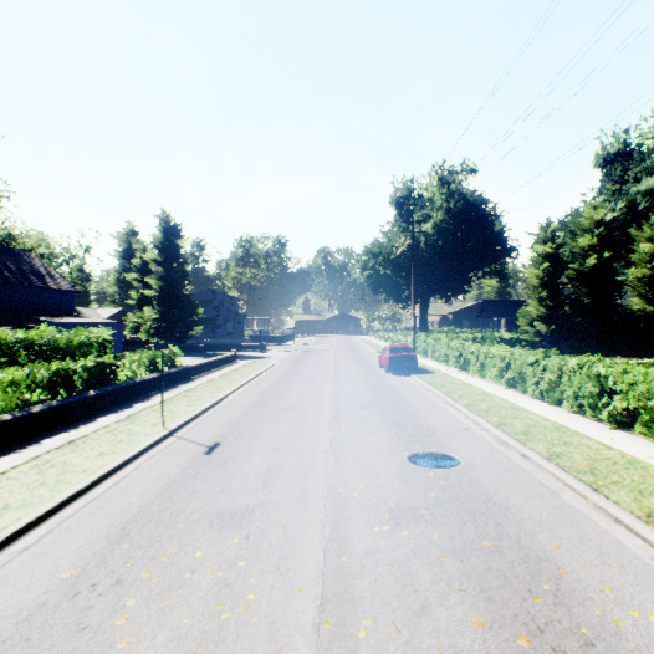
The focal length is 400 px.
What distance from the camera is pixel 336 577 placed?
465 cm

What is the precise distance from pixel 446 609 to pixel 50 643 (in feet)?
12.7

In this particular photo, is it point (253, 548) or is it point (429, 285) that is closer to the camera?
point (253, 548)

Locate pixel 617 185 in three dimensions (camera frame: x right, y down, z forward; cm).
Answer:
(3462, -1676, 4661)

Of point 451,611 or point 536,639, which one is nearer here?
point 536,639

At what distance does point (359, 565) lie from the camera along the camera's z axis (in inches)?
192

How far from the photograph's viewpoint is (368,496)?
268 inches

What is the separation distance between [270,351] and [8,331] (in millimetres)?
27970

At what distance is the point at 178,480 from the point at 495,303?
161 ft

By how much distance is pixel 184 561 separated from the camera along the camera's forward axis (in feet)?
16.6

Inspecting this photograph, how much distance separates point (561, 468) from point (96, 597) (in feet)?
25.7

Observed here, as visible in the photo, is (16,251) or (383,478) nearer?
(383,478)

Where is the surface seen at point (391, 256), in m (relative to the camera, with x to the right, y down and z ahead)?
(8.29, -8.97, 50.85)

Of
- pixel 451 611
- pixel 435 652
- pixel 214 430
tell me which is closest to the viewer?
pixel 435 652

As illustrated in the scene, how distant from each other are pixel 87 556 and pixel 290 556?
2.65m

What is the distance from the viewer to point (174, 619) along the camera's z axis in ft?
13.3

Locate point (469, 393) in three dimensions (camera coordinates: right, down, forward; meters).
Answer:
(5.79, 2.70, 15.97)

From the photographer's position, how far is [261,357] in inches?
1425

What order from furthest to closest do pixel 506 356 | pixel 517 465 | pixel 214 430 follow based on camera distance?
pixel 506 356, pixel 214 430, pixel 517 465

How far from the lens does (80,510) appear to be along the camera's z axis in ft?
21.6

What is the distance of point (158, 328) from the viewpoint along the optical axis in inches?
1733

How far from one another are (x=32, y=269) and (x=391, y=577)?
47.7 m

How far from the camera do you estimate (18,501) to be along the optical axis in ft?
22.0
